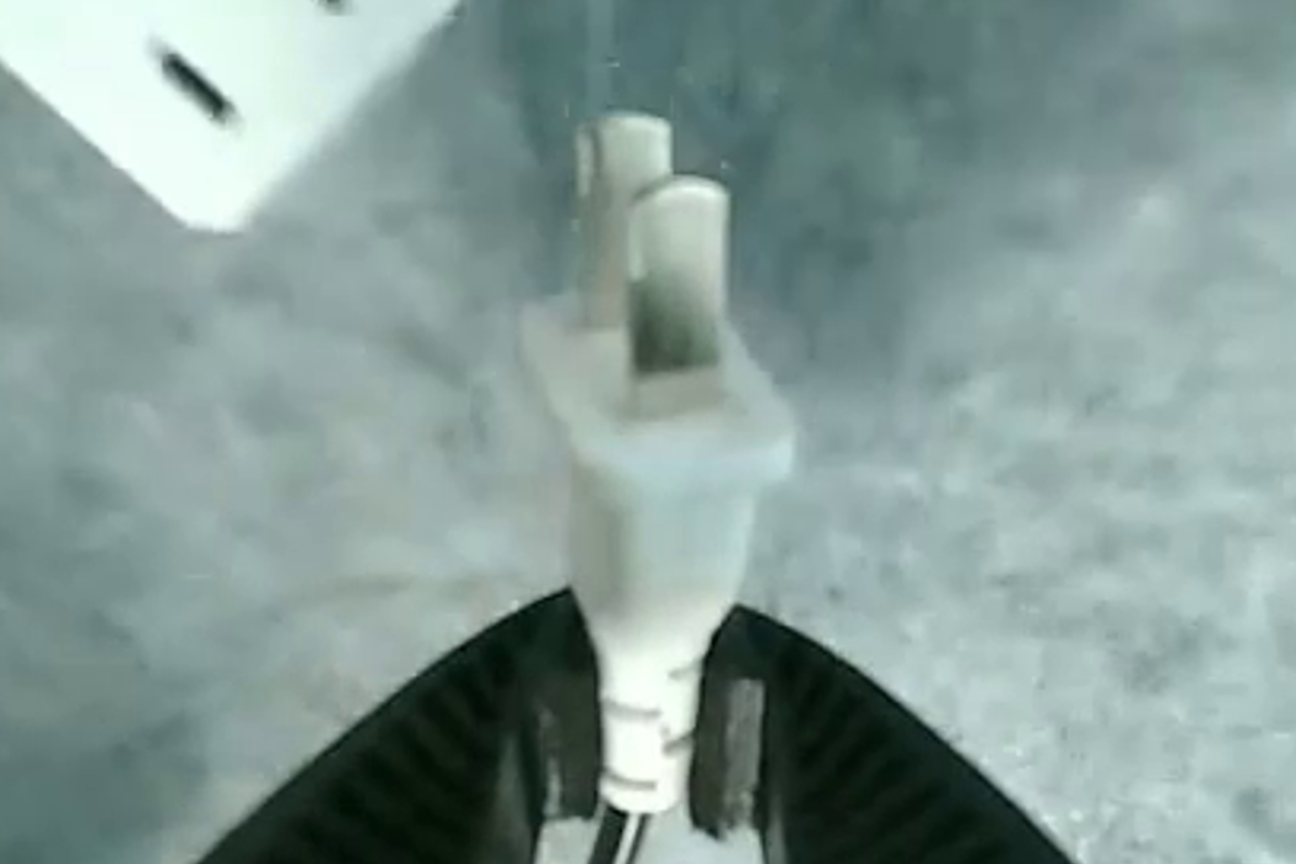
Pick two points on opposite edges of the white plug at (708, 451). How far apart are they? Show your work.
Actual span ≈ 1.6 cm
Endpoints: (572, 475), (792, 437)
Apparent span = √((792 − 572)² + (475 − 437)²) = 223 px
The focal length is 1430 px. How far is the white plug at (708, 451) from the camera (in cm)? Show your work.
Depth = focal length × actual span / apparent span = 1430 × 1.6 / 223 = 10.3 cm
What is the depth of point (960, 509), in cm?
14.7
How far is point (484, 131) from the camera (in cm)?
12.8
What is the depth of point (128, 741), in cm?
14.9
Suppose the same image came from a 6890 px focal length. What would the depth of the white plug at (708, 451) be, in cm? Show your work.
Depth = focal length × actual span / apparent span = 6890 × 1.6 / 223 = 49.4 cm
